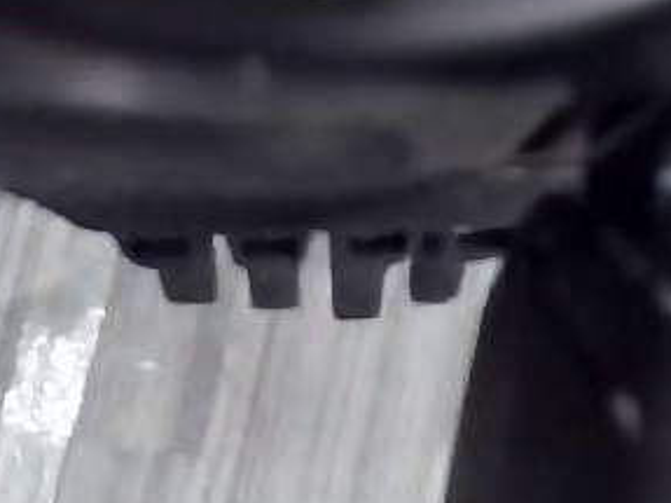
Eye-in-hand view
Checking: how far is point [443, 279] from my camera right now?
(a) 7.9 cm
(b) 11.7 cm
b

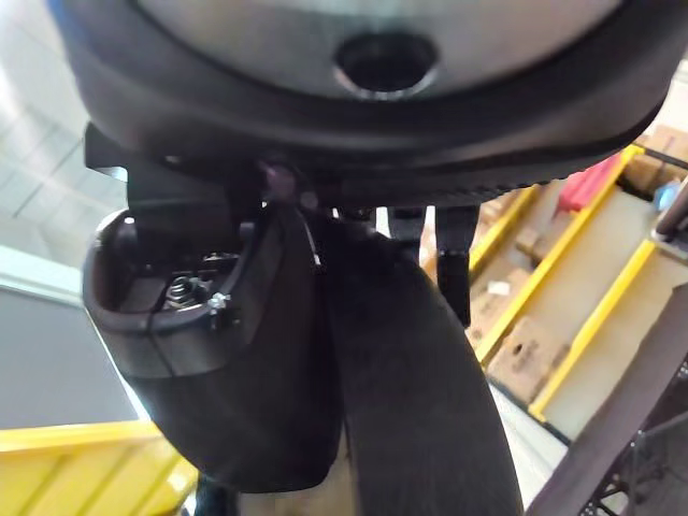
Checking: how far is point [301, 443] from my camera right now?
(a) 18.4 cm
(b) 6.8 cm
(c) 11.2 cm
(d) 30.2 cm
b

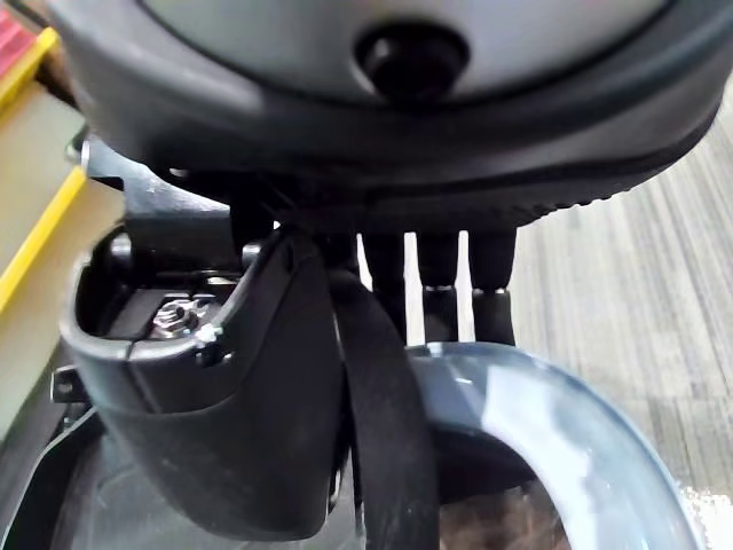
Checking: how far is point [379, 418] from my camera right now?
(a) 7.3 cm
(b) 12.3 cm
a

